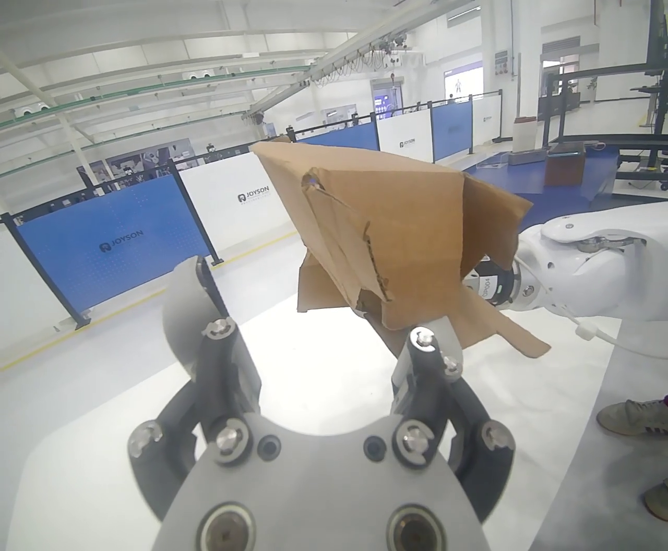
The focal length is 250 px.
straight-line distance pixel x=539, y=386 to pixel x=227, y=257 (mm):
3203
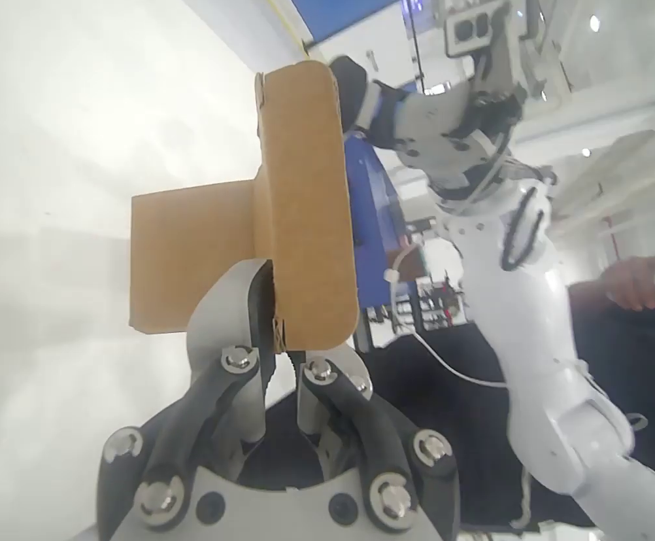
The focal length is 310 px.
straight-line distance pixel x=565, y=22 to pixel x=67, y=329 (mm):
6853
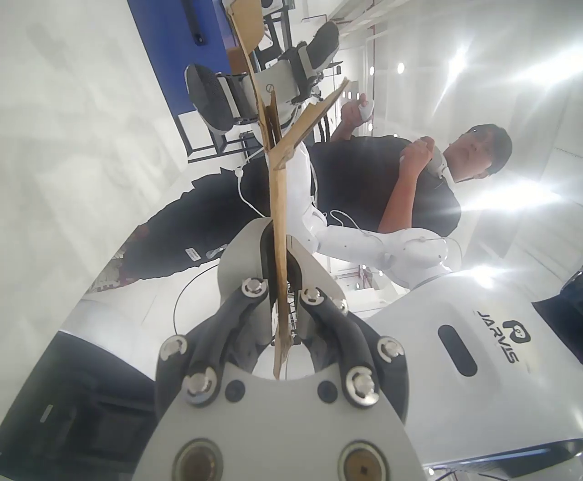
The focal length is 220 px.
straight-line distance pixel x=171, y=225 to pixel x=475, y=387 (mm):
868
